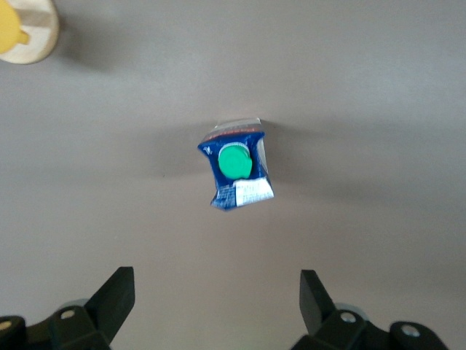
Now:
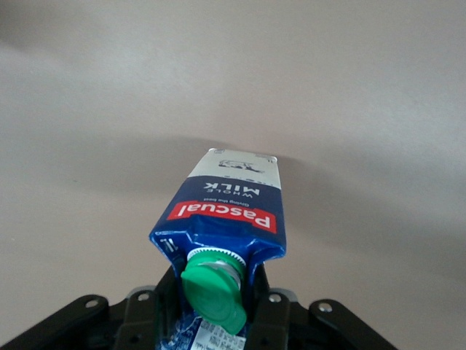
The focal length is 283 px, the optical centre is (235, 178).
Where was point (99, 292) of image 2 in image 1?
[197, 268]
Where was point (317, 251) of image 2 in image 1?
[381, 196]
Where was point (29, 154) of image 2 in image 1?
[121, 160]
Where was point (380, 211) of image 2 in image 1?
[431, 150]
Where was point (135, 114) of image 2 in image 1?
[209, 108]
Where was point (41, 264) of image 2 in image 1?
[143, 254]
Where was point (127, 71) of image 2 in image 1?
[198, 72]
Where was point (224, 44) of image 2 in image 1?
[278, 33]
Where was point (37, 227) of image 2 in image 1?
[136, 223]
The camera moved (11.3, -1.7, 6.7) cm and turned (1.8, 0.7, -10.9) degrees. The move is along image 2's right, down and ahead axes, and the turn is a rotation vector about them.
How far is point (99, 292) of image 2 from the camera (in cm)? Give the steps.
Same point in image 1: (197, 268)
Lens distortion: small
Corrected for the turn = (197, 268) rotated by (-1.8, -0.7, 10.9) degrees = (176, 269)
Parallax in x = 176 - 99 = 77 px
Pixels from centre = 176 - 235 = -59 px
Depth = (focal length * move right - pixels from centre * move ahead) / parallax = (283 * 11.3 - (-59) * 6.7) / 77 = (3197.9 - (-395.3)) / 77 = 3593.2 / 77 = 46.7 cm
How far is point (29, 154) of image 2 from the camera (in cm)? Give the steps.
Same point in image 1: (121, 160)
Lens distortion: small
Corrected for the turn = (121, 160) rotated by (-1.8, -0.7, 10.9) degrees = (122, 147)
Parallax in x = 122 - 29 = 93 px
Pixels from centre = 122 - 235 = -113 px
Depth = (focal length * move right - pixels from centre * move ahead) / parallax = (283 * 11.3 - (-113) * 6.7) / 93 = (3197.9 - (-757.1)) / 93 = 3955 / 93 = 42.5 cm
